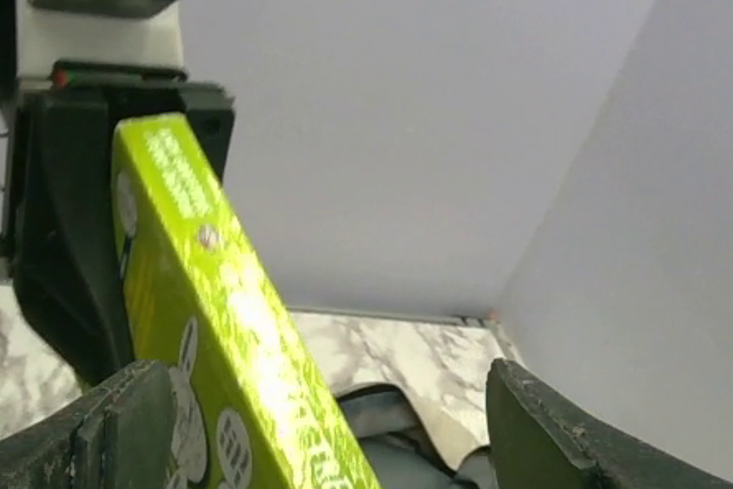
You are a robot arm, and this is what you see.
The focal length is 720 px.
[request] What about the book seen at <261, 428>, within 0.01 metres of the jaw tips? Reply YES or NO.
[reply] NO.
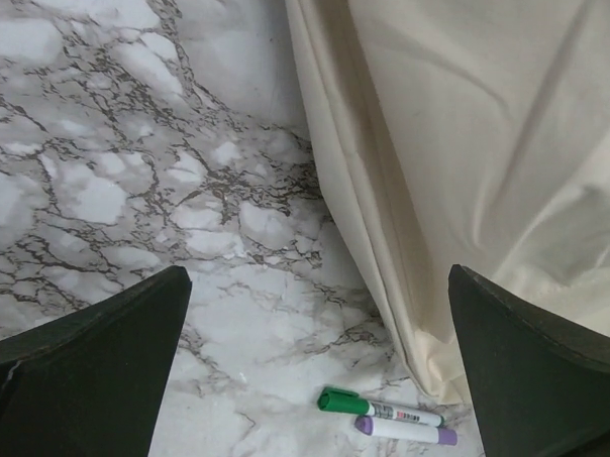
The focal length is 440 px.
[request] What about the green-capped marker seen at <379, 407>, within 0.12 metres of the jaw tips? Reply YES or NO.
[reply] NO.
